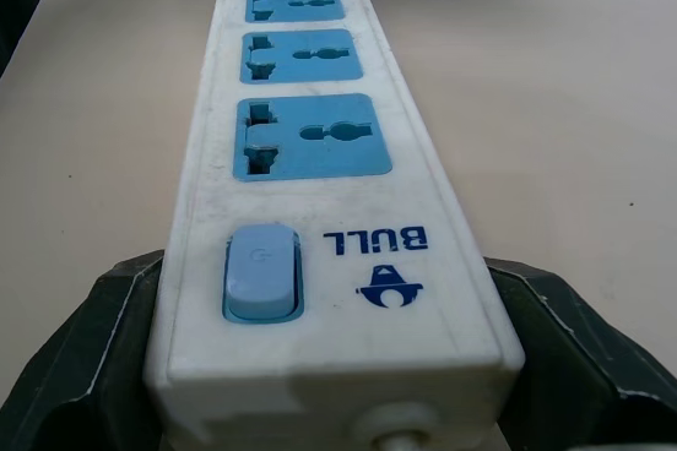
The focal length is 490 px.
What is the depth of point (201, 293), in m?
0.07
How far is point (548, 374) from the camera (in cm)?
6.4
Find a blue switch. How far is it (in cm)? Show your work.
Pixel: (264, 251)
Opposite edges: (226, 273), (298, 273)
Size in pixels = 298 - 226 = 72 px
Real size ≈ 1.1 cm
Distance = focal length × real size / size in pixels = 490 × 1.1 / 72 = 7.5 cm
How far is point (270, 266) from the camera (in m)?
0.07
